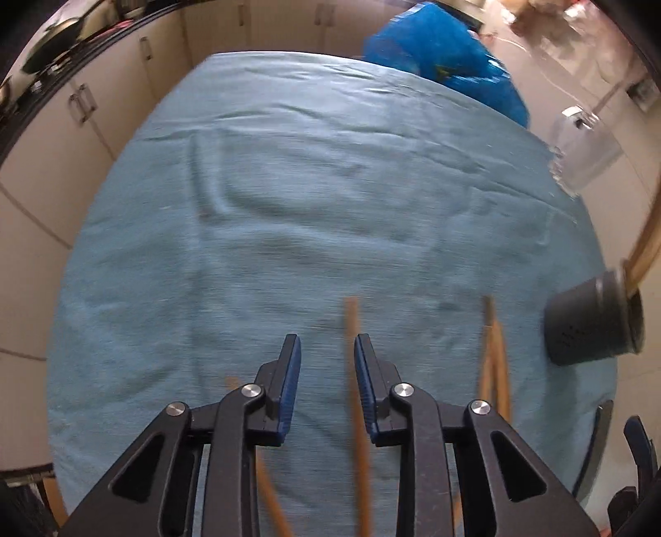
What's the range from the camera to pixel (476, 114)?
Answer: Approx. 28.1 cm.
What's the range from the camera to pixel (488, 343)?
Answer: Approx. 16.1 cm.
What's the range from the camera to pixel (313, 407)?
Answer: Approx. 13.4 cm.
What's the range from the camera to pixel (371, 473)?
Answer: Approx. 12.2 cm.
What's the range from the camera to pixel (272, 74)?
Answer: Approx. 24.2 cm.
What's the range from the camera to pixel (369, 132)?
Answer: Approx. 21.7 cm.
